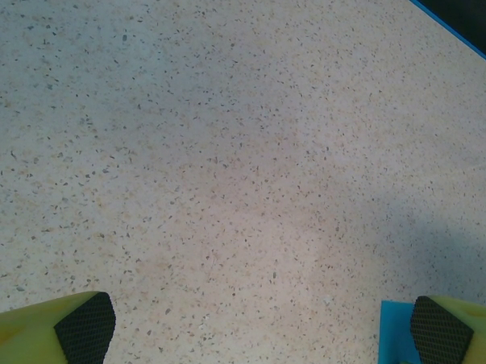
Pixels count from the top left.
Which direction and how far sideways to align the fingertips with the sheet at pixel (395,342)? Maybe 5.6 in right.
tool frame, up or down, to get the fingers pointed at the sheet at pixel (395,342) Shift down.
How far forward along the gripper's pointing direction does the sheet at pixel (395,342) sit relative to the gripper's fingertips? About 6.3 in along the axis.
